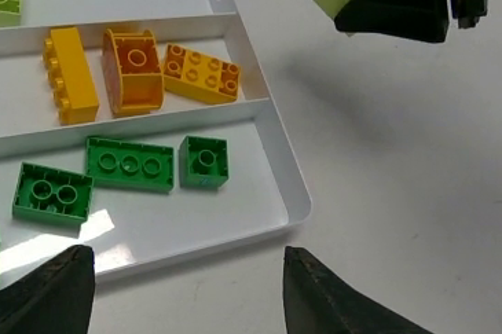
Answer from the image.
Which way would a fan aimed from the square four-stud brick at 204,162 at the narrow bar push the air, left or right as seen by the camera?

left

Coming at the square four-stud brick at 204,162 from the same side as the narrow bar: is that the left or right in the camera image?

left

